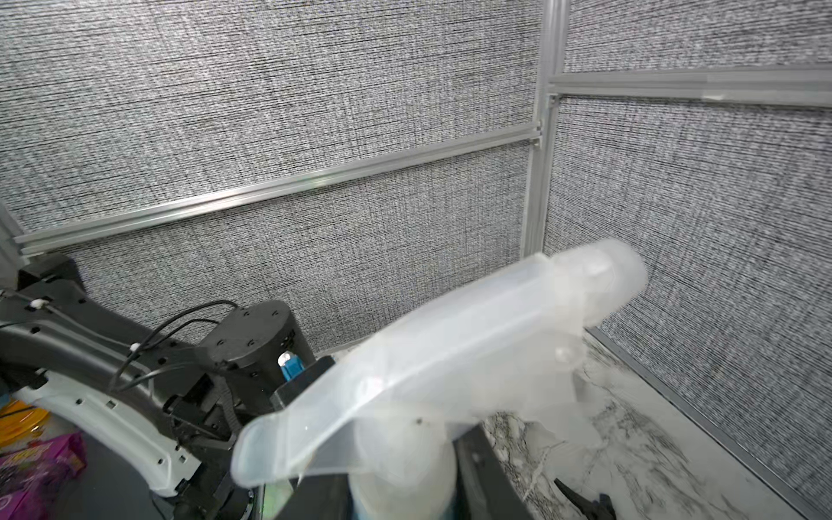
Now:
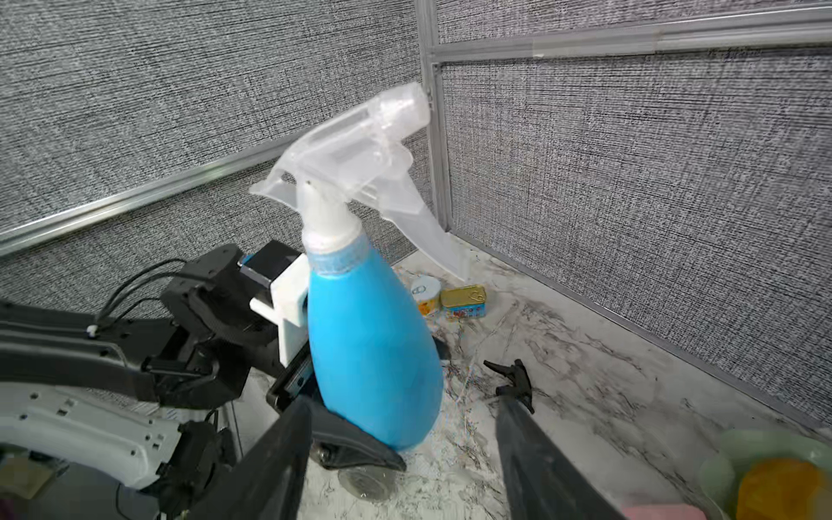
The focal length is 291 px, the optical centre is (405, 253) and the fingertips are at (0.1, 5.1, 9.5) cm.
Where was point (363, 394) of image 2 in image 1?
out of view
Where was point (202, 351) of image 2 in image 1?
[223, 412]
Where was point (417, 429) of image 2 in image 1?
out of view
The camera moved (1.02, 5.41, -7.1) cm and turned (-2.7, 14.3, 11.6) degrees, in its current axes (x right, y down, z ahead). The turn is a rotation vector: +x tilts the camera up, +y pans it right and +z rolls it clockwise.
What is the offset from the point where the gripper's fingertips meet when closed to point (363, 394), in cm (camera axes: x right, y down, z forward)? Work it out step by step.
Same point in image 1: out of view, so can't triangulate
Depth ~ 17.3 cm
Right of the camera ~ -2.5 cm
Down from the camera ~ 7.8 cm
Offset = (right, down, depth) - fingertips = (-2.5, 7.8, 17.3) - (0.1, 5.1, 9.5) = (-2.6, 2.7, 7.8) cm
Would closing now pinch that exact spot? no
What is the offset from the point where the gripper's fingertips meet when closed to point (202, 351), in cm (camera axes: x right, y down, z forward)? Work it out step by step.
Same point in image 1: (223, 412)
Lens distortion: small
With the camera's turn undone = (223, 412) rotated by (2.7, -14.3, -11.6) degrees = (154, 471)
Shift in y = 471 - 351 = 120 px
Pixels from centre = 471 - 253 = 218 px
Depth = (focal length * move down - pixels from centre * move ahead) / shift = (291 * 5.41 - 218 * (-7.1)) / 120 = (1574.31 - (-1547.8)) / 120 = 3122.11 / 120 = 26.0 cm
Right of the camera ~ -18.2 cm
Down from the camera ~ 8.3 cm
Offset = (right, down, depth) - fingertips = (-18.2, 8.3, 26.0) - (0.1, 5.1, 9.5) = (-18.3, 3.2, 16.5) cm
Would closing now pinch that exact spot? no
